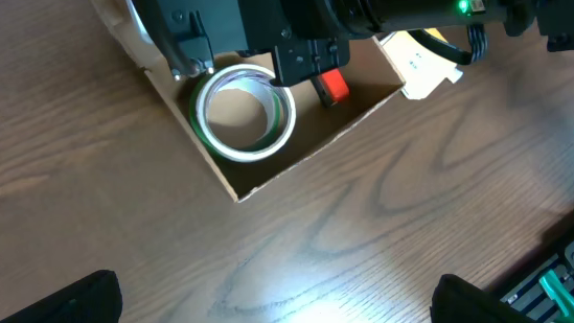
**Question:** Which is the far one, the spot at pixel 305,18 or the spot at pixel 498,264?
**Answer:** The spot at pixel 498,264.

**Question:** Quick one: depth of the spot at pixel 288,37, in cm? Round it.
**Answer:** About 19 cm.

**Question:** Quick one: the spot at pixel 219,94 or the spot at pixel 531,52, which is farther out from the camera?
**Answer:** The spot at pixel 531,52.

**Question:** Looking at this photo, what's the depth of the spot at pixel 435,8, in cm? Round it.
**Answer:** About 13 cm.

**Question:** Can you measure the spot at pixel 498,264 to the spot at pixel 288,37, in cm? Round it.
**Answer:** About 40 cm.

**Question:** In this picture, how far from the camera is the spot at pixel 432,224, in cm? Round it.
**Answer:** About 41 cm.

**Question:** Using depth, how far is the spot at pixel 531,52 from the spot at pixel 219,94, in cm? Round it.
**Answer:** About 42 cm.

